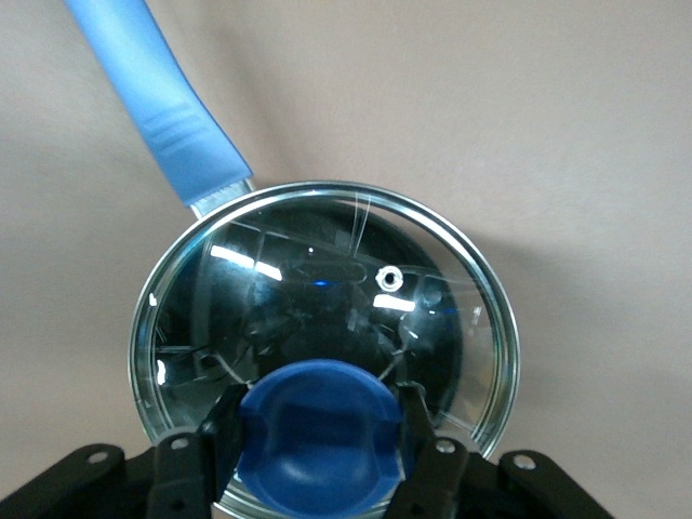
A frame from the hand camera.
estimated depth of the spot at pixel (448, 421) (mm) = 192
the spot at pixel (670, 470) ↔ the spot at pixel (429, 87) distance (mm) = 363
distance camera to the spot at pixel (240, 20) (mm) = 258
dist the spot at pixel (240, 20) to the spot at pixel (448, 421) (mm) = 259
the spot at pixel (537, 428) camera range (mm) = 329
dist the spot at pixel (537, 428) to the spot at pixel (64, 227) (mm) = 377
